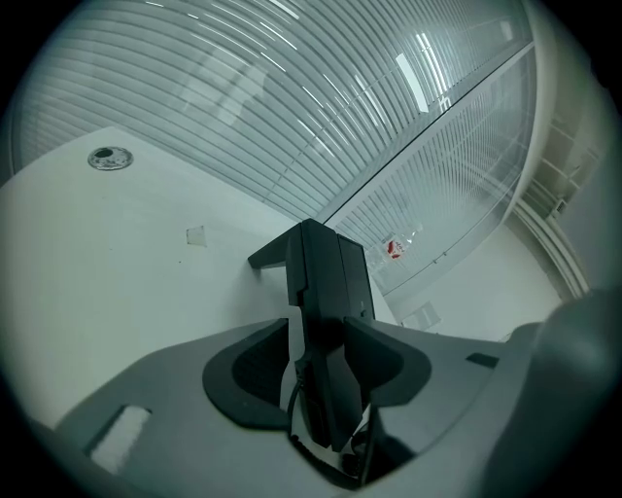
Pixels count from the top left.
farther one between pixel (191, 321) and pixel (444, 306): Pixel (444, 306).
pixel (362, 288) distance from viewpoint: 161 millimeters.
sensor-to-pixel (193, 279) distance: 112 millimeters.
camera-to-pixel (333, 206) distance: 392 millimeters.
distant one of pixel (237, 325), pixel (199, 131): Pixel (199, 131).
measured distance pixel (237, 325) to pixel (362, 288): 137 millimeters.
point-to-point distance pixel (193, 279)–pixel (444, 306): 2213 millimeters.
